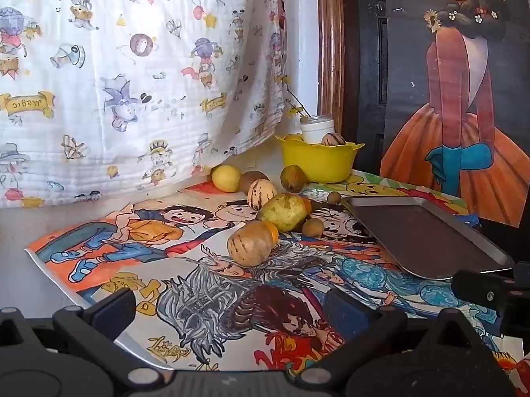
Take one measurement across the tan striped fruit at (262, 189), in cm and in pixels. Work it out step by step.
Real size ≈ 4.9 cm
Edge pixels: (247, 203), (271, 182)
Size in the image = √((271 − 247)² + (203 − 182)²) = 32 px
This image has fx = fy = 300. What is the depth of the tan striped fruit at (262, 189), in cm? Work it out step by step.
Distance from the camera = focal length × real size / size in the image = 300 × 4.9 / 32 = 45.9 cm
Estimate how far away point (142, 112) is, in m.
0.359
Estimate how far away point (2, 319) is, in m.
0.067
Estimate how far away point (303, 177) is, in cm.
57.7
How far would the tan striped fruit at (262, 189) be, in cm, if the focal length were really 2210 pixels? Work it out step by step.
Distance from the camera = focal length × real size / size in the image = 2210 × 4.9 / 32 = 338.4 cm
